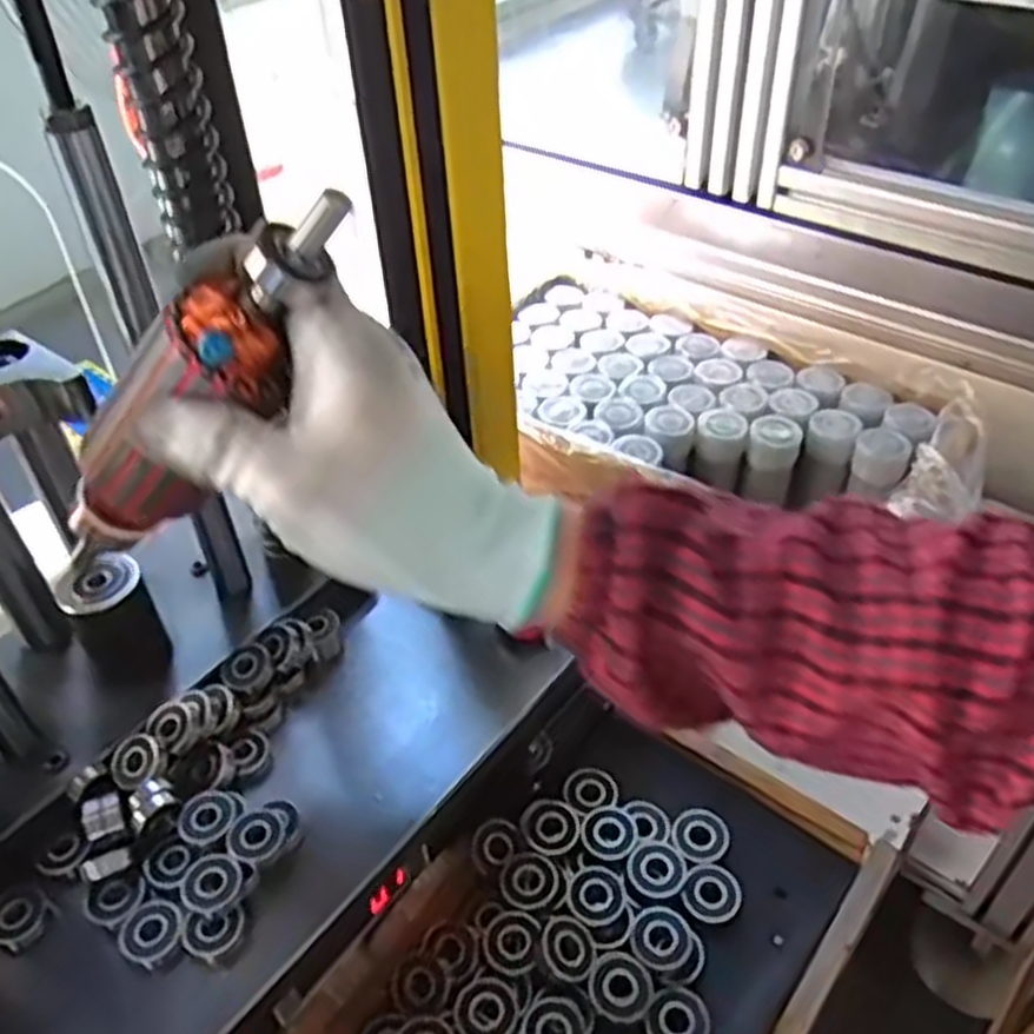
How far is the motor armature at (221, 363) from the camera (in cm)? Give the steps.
Endpoints: (322, 193), (118, 548)
Physical size ≈ 14.2 cm
Size in the image = √((322 − 118)² + (548 − 193)²) = 409 px
Focal length ≈ 940 px
Depth = focal length × physical size / size in the image = 940 × 14.2 / 409 = 32.6 cm
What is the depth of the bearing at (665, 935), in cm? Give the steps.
Endpoints: (661, 906), (661, 972)
Physical size ≈ 3.4 cm
Size in the image = 972 − 906 = 66 px
Depth = focal length × physical size / size in the image = 940 × 3.4 / 66 = 48.4 cm
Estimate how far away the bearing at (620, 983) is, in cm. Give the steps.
Endpoints: (619, 951), (619, 1023)
Physical size ≈ 3.6 cm
Size in the image = 1023 − 951 = 72 px
Depth = focal length × physical size / size in the image = 940 × 3.6 / 72 = 47.0 cm
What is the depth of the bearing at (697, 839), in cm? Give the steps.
Endpoints: (671, 835), (730, 835)
Physical size ≈ 3.3 cm
Size in the image = 730 − 671 = 59 px
Depth = focal length × physical size / size in the image = 940 × 3.3 / 59 = 52.6 cm
